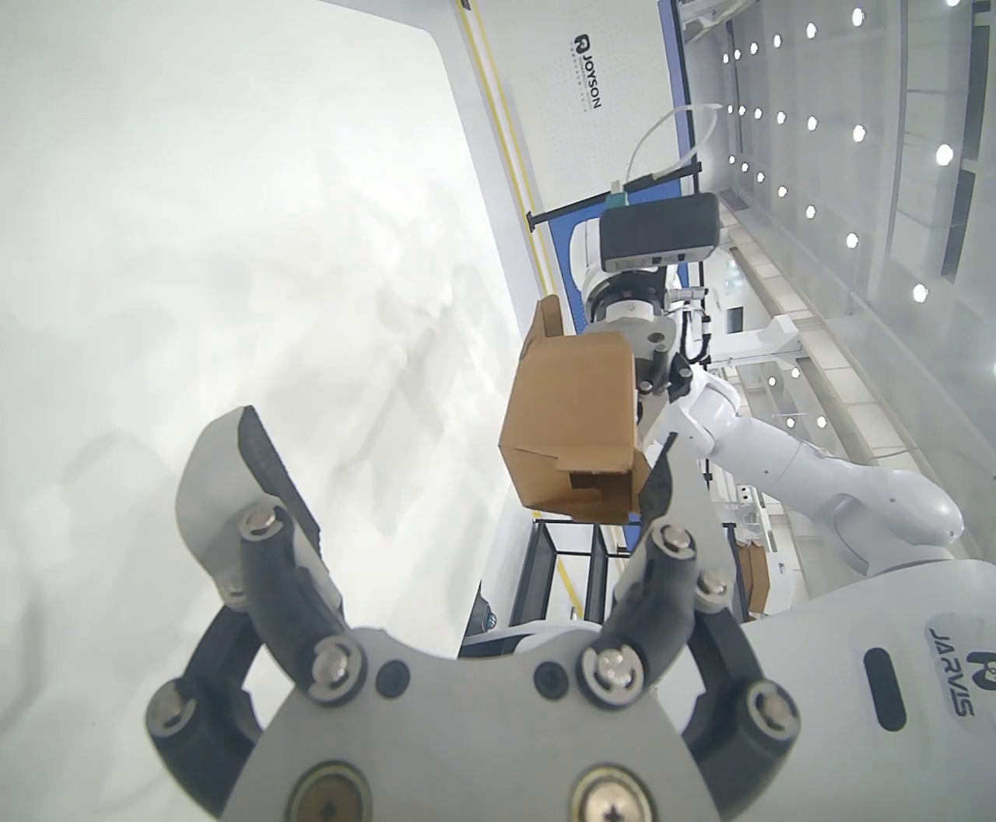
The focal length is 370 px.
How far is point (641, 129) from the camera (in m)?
2.250
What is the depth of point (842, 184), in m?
3.984
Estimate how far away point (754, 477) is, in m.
0.510
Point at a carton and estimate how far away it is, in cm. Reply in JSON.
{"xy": [568, 413], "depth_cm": 22.4}
